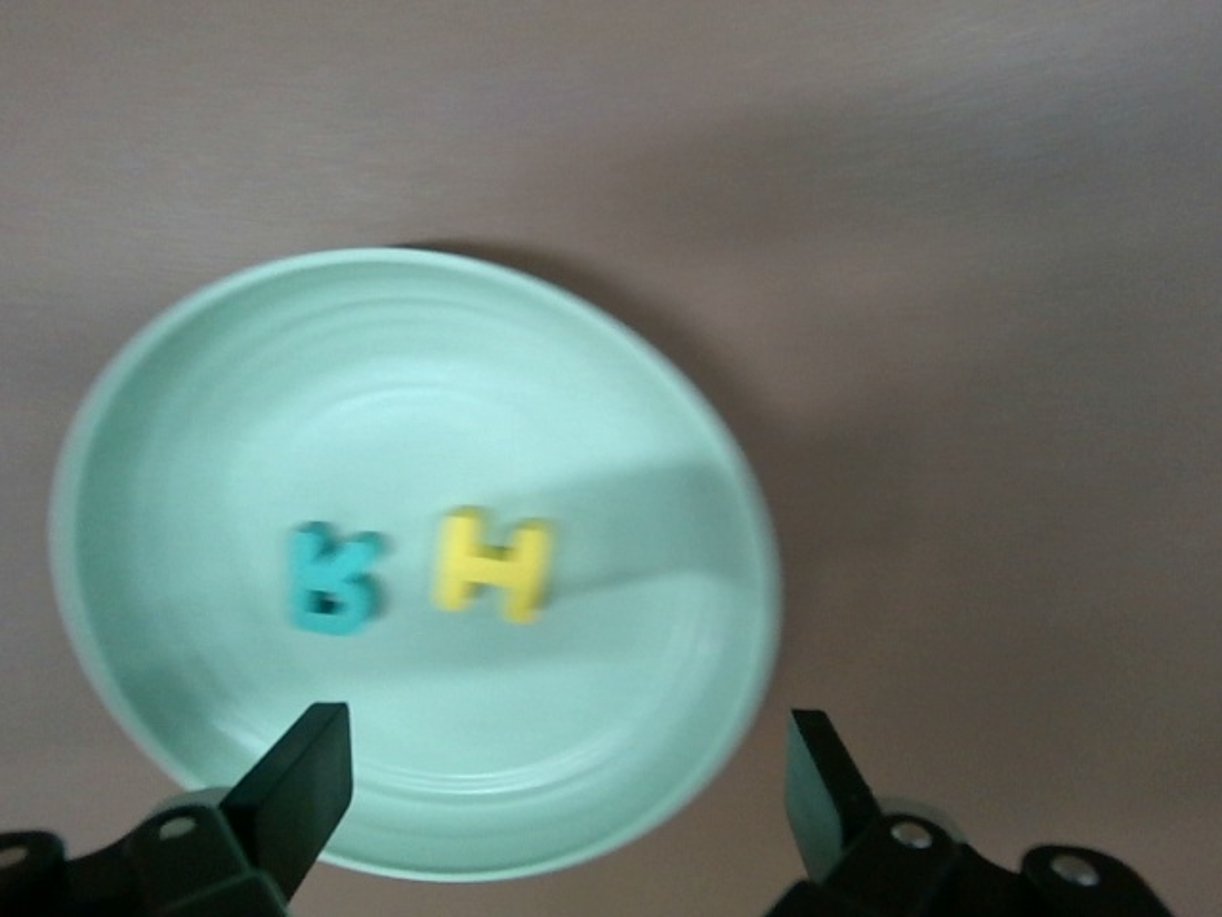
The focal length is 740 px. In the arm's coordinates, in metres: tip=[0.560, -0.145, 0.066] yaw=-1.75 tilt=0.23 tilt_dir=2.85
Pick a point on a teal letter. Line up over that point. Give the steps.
Teal letter: pixel (335, 577)
Where the gripper would land: (588, 598)
Offset right in the image ~ -0.076 m
Offset up in the image ~ 0.011 m
Image right, in the arm's axes = (cos(yaw), sin(yaw)) = (cos(-1.75), sin(-1.75)) = (-0.178, -0.984)
Image up, in the arm's axes = (-sin(yaw), cos(yaw)) = (0.984, -0.178)
Move = offset right * image right + offset up * image up = -0.076 * (-0.178, -0.984) + 0.011 * (0.984, -0.178) = (0.024, 0.073) m
Goal = tip + move = (0.560, -0.145) + (0.024, 0.073) = (0.584, -0.072) m
Length of the move = sqrt(0.024**2 + 0.073**2) = 0.077 m
Lined up already (within 0.02 m)? 0.077 >= 0.02, so no
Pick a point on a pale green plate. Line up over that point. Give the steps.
Pale green plate: pixel (170, 402)
Where the gripper would land: (588, 598)
Offset right in the image ~ -0.114 m
Offset up in the image ~ 0.066 m
Image right, in the arm's axes = (cos(yaw), sin(yaw)) = (cos(-1.75), sin(-1.75)) = (-0.178, -0.984)
Image up, in the arm's axes = (-sin(yaw), cos(yaw)) = (0.984, -0.178)
Move = offset right * image right + offset up * image up = -0.114 * (-0.178, -0.984) + 0.066 * (0.984, -0.178) = (0.085, 0.100) m
Goal = tip + move = (0.560, -0.145) + (0.085, 0.100) = (0.645, -0.045) m
Length of the move = sqrt(0.085**2 + 0.100**2) = 0.131 m
Lined up already (within 0.02 m)? 0.131 >= 0.02, so no
